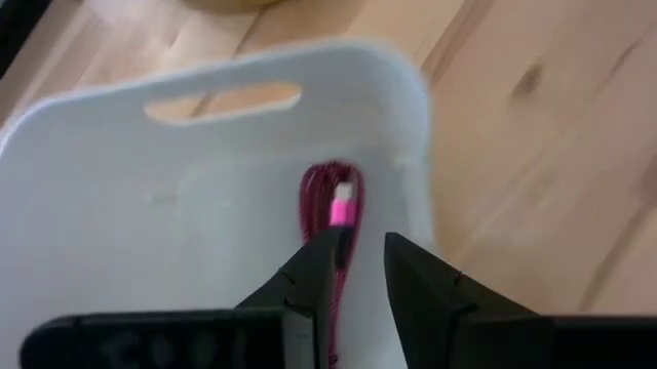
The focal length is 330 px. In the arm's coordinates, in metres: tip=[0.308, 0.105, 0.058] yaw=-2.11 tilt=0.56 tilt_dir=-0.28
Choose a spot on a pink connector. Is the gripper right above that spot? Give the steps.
Pink connector: pixel (343, 205)
Going straight down, the gripper lands at: (370, 247)
Offset right in the picture ≈ -0.012 m
Offset up in the picture ≈ 0.020 m
Picture right, in the arm's axes = (cos(yaw), sin(yaw)) = (cos(-2.11), sin(-2.11)) = (-0.513, -0.858)
Picture up, in the arm's axes = (-sin(yaw), cos(yaw)) = (0.858, -0.513)
Move = offset right × picture right + offset up × picture up = -0.012 × (-0.513, -0.858) + 0.020 × (0.858, -0.513) = (0.023, 0.000) m
Target = tip + move = (0.308, 0.105) + (0.023, 0.000) = (0.331, 0.105) m
Distance to move = √(0.023² + 0.000²) = 0.023 m
Lined up (within 0.02 m)? 0.023 ≥ 0.02, so no
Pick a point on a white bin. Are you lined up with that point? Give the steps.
White bin: pixel (149, 221)
Going straight down, the gripper lands at: (370, 247)
Offset right in the picture ≈ -0.118 m
Offset up in the picture ≈ 0.014 m
Picture right, in the arm's axes = (cos(yaw), sin(yaw)) = (cos(-2.11), sin(-2.11)) = (-0.513, -0.858)
Picture up, in the arm's axes = (-sin(yaw), cos(yaw)) = (0.858, -0.513)
Move = offset right × picture right + offset up × picture up = -0.118 × (-0.513, -0.858) + 0.014 × (0.858, -0.513) = (0.073, 0.094) m
Target = tip + move = (0.308, 0.105) + (0.073, 0.094) = (0.381, 0.199) m
Distance to move = √(0.073² + 0.094²) = 0.119 m
Lined up (within 0.02 m)? 0.119 ≥ 0.02, so no
